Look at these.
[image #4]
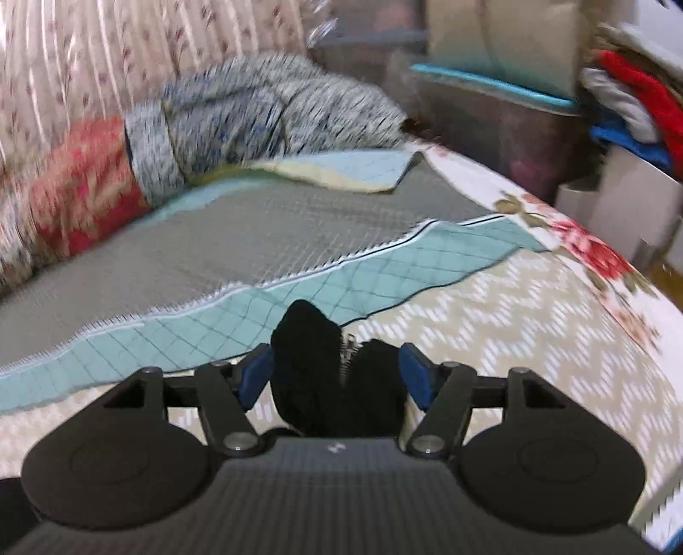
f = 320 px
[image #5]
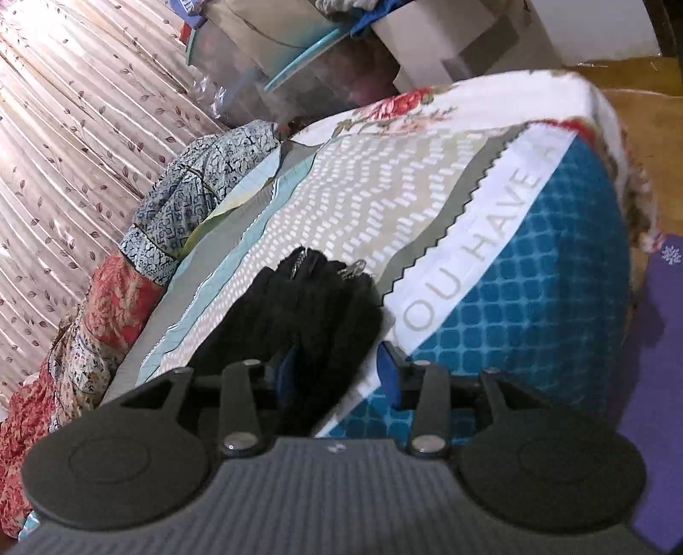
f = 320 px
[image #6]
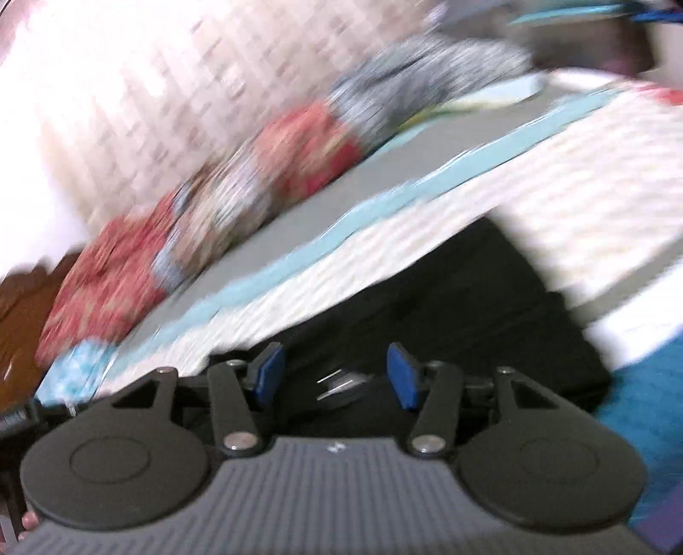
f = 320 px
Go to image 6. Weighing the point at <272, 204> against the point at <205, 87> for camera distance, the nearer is the point at <272, 204>.
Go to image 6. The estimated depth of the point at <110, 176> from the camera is 1198 mm.
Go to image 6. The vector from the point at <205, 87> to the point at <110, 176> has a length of 644 mm.
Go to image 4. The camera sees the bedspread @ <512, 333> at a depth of 239 mm.
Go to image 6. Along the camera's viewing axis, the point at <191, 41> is 944 mm out.
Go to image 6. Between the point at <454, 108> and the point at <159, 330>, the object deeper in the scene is the point at <159, 330>.
